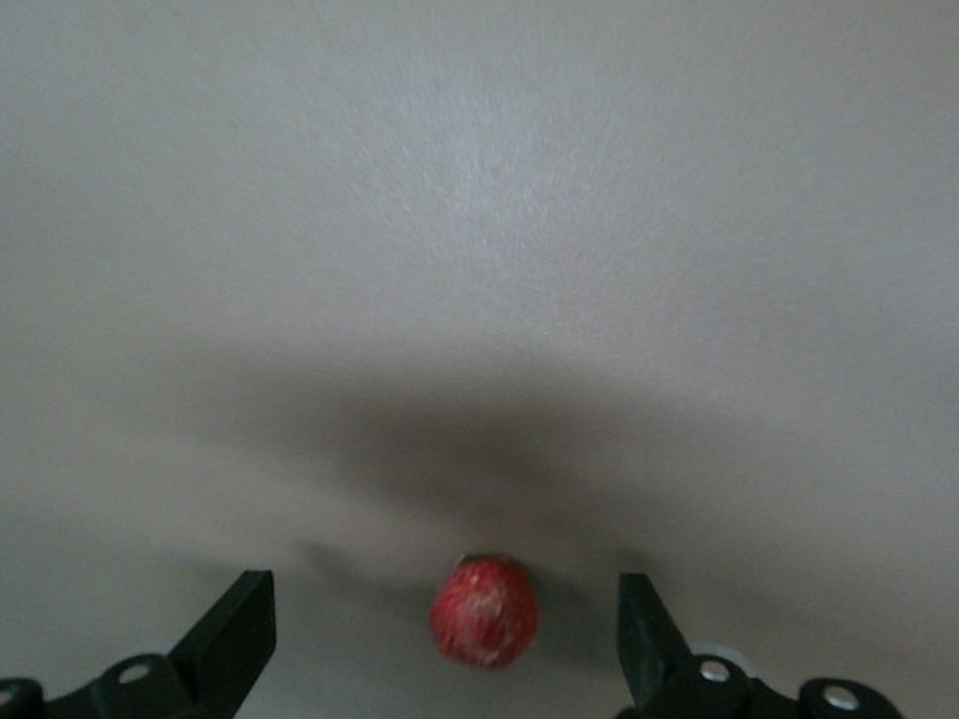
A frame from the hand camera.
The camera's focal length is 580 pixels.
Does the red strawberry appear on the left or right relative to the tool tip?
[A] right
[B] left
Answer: [A] right
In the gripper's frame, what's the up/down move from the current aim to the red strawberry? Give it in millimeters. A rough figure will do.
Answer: 7 mm down
